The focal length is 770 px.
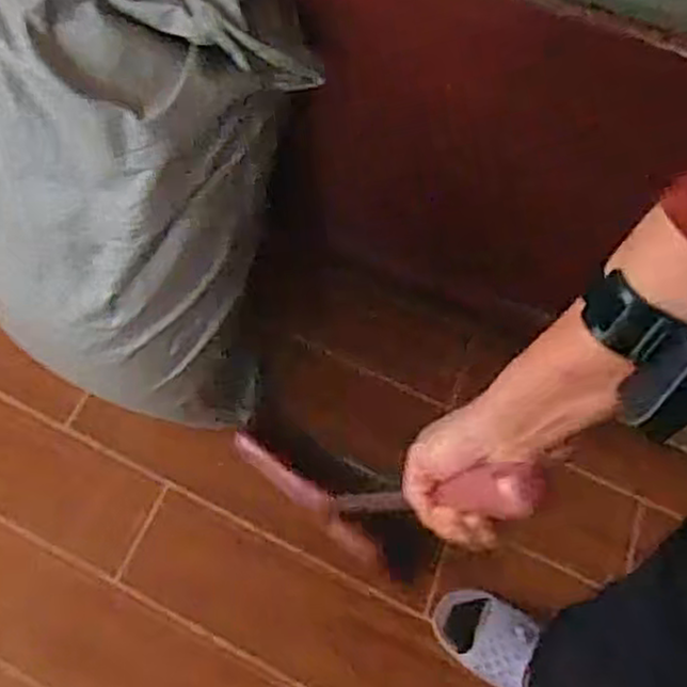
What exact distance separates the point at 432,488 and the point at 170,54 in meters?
0.486

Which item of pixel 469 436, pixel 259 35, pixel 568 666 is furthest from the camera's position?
pixel 568 666

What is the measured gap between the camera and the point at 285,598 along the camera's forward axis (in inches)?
46.22

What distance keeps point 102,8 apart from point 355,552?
831 millimetres

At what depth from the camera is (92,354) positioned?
986 mm

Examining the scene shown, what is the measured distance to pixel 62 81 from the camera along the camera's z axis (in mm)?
716

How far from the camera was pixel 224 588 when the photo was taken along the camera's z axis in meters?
1.167

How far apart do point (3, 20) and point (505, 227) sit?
2.136ft

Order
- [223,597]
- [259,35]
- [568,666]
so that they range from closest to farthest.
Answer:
[259,35] < [568,666] < [223,597]

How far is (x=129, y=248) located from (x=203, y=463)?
1.501 feet

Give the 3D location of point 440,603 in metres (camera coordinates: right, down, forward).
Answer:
(0.128, 0.349, 1.184)

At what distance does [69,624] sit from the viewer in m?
1.106

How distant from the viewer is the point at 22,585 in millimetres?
1104

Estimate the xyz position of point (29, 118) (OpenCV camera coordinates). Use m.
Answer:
(-0.346, -0.247, 0.785)

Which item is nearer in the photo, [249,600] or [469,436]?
[469,436]

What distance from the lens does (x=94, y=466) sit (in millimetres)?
1267

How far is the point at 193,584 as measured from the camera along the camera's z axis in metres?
1.159

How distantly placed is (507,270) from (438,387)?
1.005 feet

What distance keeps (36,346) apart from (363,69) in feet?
1.803

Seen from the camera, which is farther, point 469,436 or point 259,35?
point 259,35

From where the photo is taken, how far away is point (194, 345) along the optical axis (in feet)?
3.443

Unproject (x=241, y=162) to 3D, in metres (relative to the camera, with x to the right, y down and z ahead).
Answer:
(-0.121, -0.215, 0.868)
